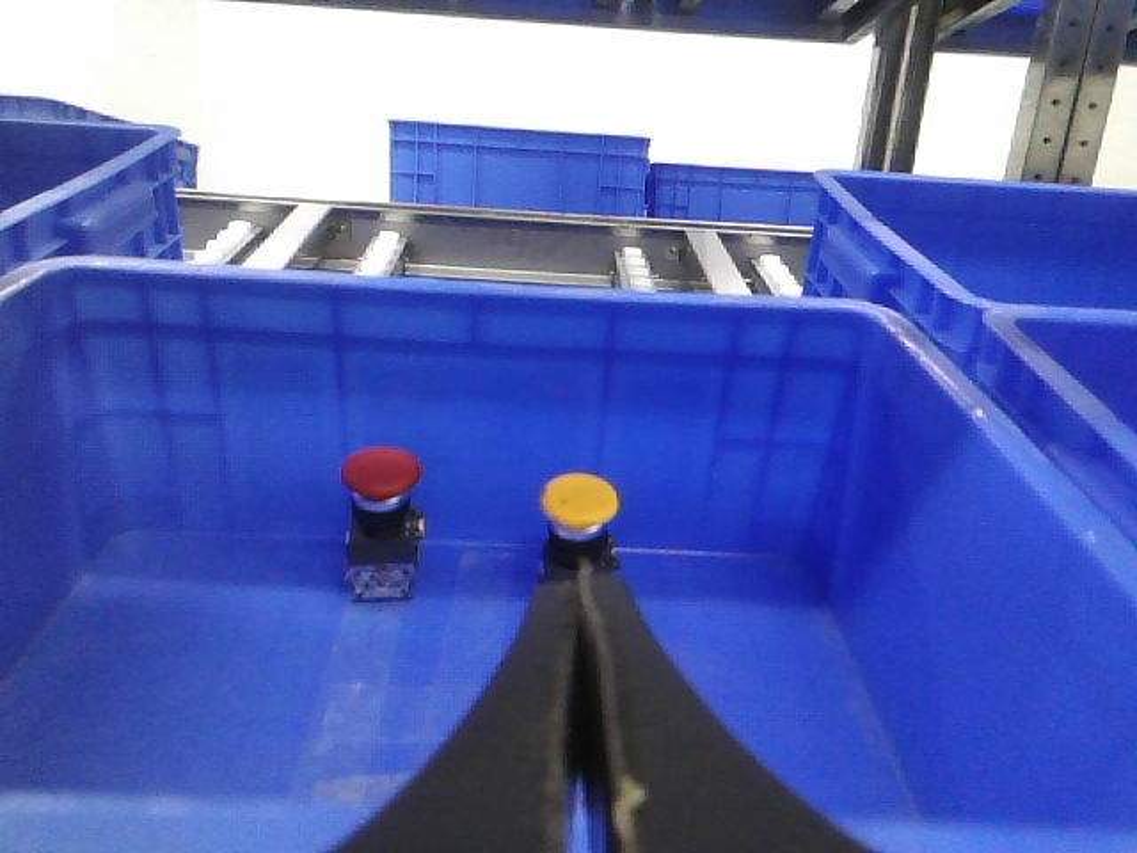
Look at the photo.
Suppose the frame were flipped horizontally; would the red button near (377, 471) then be leftward of the yellow button near (578, 502)? no
If I pad the canvas so the red button near (377, 471) ends up centred, which side needs the extra padding, left or right? left
Say the box near (878, 581) is blown leftward. Does it drift toward the middle or the edge of the image? the middle
